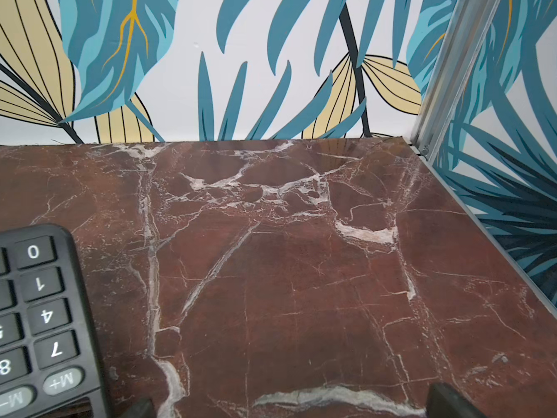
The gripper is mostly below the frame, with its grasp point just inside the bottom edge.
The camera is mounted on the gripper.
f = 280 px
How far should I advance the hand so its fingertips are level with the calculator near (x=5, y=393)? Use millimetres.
28 millimetres.
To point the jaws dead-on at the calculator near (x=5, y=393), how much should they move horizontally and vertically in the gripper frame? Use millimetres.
Left 143 millimetres, down 38 millimetres.
